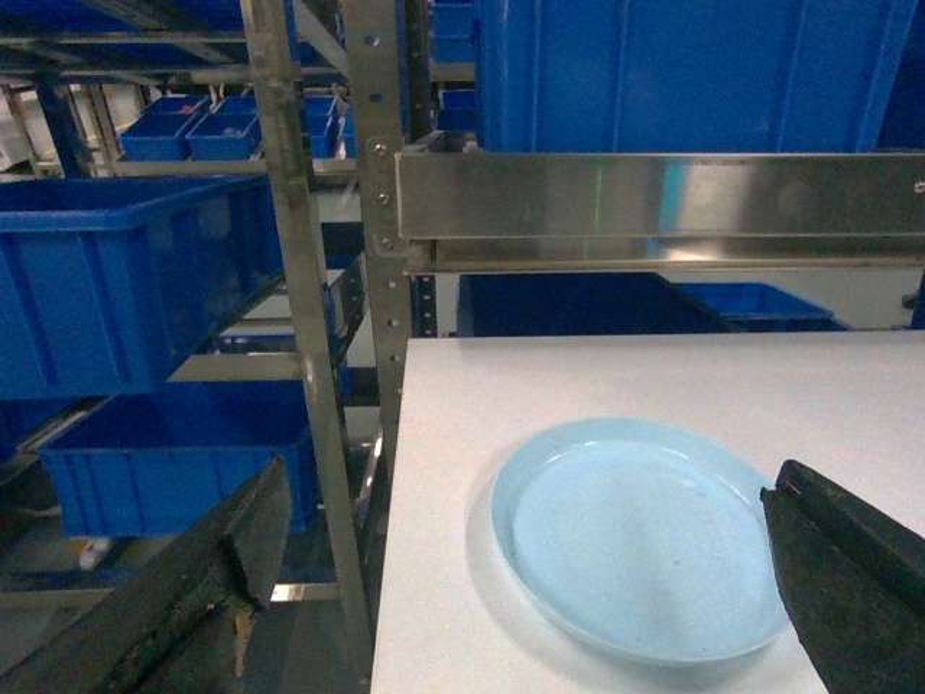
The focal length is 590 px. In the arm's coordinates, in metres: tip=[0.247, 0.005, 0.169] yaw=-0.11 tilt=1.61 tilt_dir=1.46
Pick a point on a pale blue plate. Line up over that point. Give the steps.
Pale blue plate: at (636, 534)
Where the gripper would land: below the picture
Gap right in the picture ≈ 0.091 m
Gap up in the picture ≈ 0.183 m
Picture right, in the arm's axes = (cos(yaw), sin(yaw)) = (cos(-0.11), sin(-0.11)) = (0.994, -0.110)
Picture up, in the arm's axes = (-sin(yaw), cos(yaw)) = (0.110, 0.994)
Move = gap right × picture right + gap up × picture up = 0.091 × (0.994, -0.110) + 0.183 × (0.110, 0.994) = (0.111, 0.172) m
New position = tip + move = (0.247, 0.005) + (0.111, 0.172) = (0.358, 0.177) m
Length of the move = √(0.111² + 0.172²) = 0.205 m
Lined up already (within 0.02 m)? 0.205 ≥ 0.02, so no
